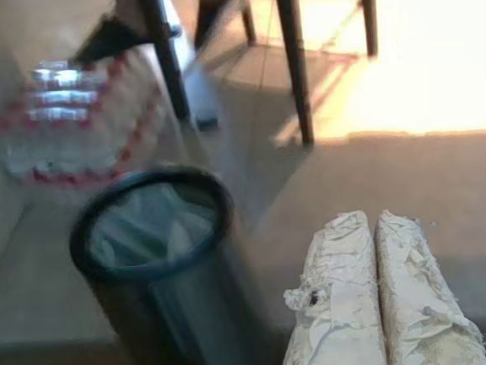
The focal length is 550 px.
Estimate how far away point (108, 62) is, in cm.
121.2
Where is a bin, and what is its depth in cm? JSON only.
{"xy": [155, 240], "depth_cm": 77.0}
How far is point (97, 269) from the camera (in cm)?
62.2
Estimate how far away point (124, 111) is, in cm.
118.2
